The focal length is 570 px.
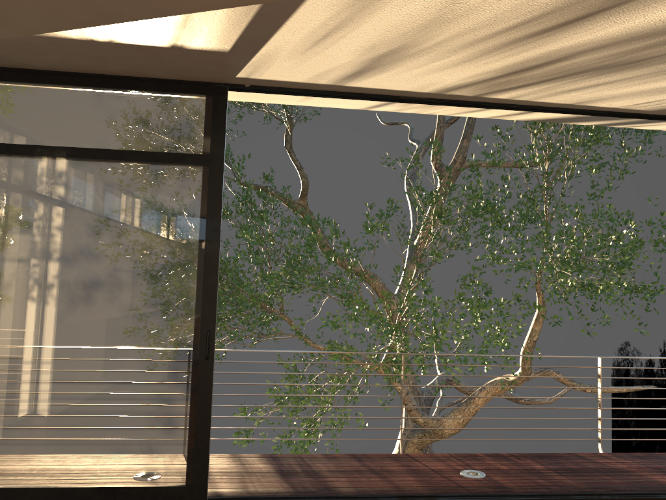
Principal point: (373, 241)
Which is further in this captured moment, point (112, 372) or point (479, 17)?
point (112, 372)

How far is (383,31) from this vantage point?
2.27m

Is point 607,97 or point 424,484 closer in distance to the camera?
point 607,97

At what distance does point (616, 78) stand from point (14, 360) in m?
3.58

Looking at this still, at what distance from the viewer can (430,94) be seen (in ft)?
11.6

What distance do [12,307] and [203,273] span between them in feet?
3.53

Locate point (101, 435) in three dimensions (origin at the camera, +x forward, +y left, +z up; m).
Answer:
(3.28, 1.55, -1.11)

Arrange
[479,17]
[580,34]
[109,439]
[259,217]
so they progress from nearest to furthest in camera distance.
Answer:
1. [479,17]
2. [580,34]
3. [109,439]
4. [259,217]

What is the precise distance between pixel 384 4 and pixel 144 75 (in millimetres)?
2009

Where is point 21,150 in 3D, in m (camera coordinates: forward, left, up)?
(3.34, 2.05, 0.53)

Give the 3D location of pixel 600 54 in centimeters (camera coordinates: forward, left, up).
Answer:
(243, -96, 79)

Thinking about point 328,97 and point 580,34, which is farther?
point 328,97

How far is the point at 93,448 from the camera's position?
3268 mm

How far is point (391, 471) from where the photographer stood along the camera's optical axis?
4.01m

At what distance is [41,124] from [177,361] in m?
1.60

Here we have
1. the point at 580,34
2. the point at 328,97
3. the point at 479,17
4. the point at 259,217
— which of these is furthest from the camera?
the point at 259,217

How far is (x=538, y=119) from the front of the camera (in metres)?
4.41

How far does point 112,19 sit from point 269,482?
2.84 meters

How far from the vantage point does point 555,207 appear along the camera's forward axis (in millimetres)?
8371

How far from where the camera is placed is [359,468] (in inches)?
160

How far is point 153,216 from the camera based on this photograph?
3407mm

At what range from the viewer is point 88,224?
3362 millimetres

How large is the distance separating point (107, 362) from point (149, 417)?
15.8 inches
